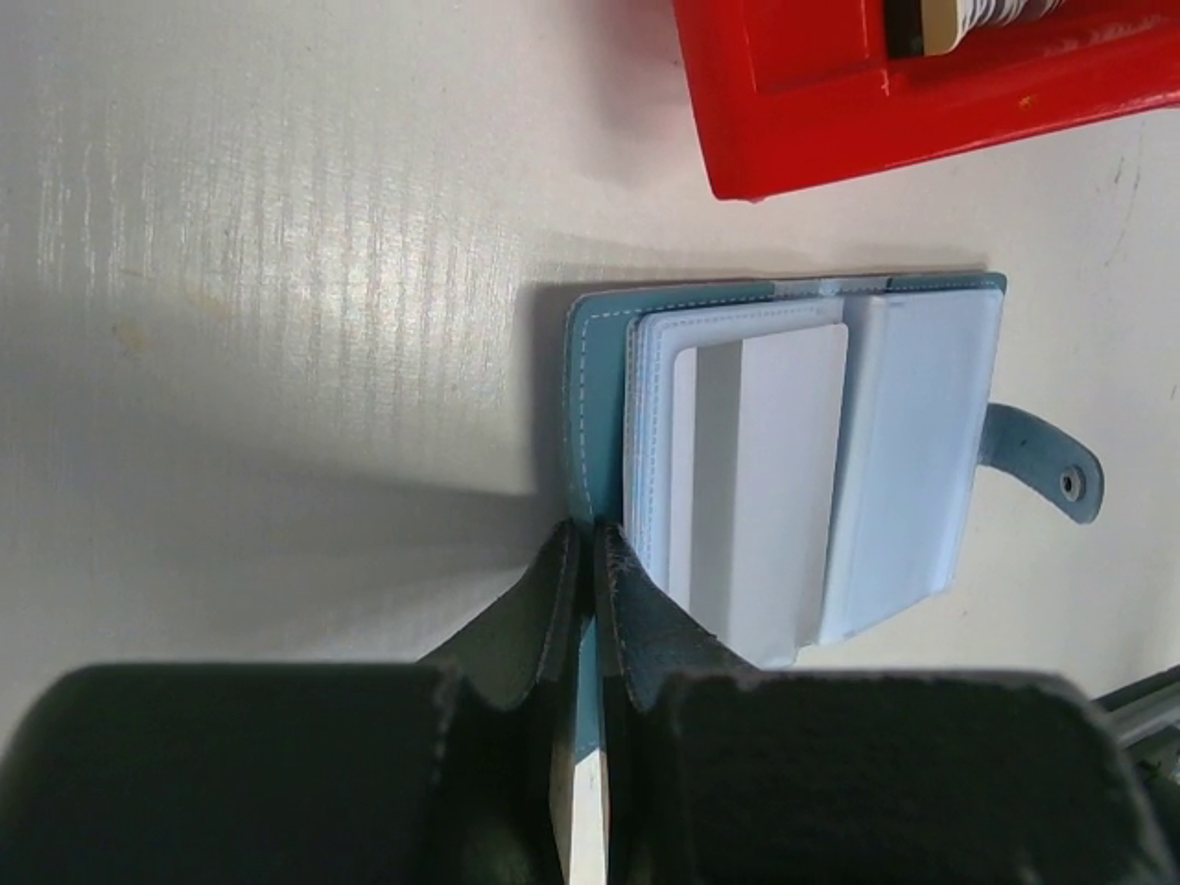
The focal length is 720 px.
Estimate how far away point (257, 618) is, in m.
0.116
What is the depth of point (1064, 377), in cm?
25.4
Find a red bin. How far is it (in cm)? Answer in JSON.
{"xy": [867, 111], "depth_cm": 10.5}
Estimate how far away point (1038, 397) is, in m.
0.247
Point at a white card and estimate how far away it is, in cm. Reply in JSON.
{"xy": [766, 500], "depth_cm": 16.9}
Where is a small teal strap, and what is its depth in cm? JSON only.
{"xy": [1042, 463], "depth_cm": 20.9}
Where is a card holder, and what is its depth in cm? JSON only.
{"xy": [913, 434], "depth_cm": 19.4}
